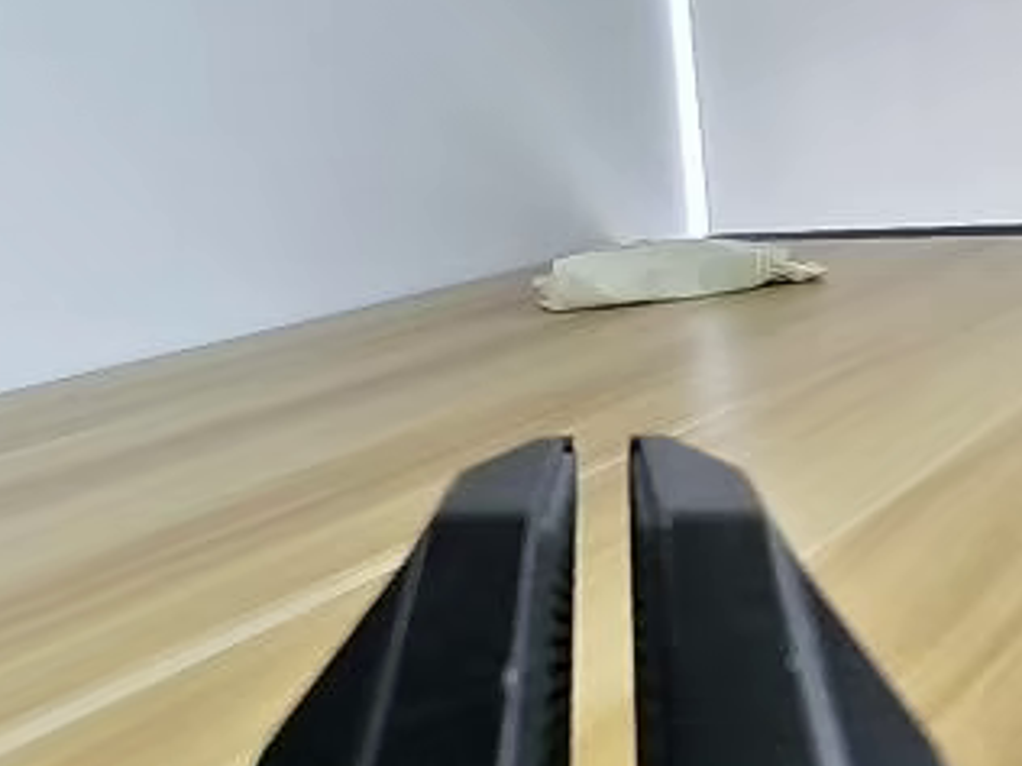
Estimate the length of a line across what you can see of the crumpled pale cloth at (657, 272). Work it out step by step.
Physical span ≈ 20.3 cm
Opposite edges: (534, 285), (795, 258)
Span in pixels = sqrt((795 - 534)^2 + (285 - 258)^2) = 262 px
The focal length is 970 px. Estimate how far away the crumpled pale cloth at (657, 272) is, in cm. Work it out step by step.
Distance = focal length * physical span / span in pixels = 970 * 20.3 / 262 = 75.2 cm
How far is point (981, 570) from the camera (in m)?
0.293
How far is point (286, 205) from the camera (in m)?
0.759
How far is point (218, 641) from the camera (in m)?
0.306
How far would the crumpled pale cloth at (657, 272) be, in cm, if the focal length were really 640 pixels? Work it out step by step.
Distance = focal length * physical span / span in pixels = 640 * 20.3 / 262 = 49.6 cm
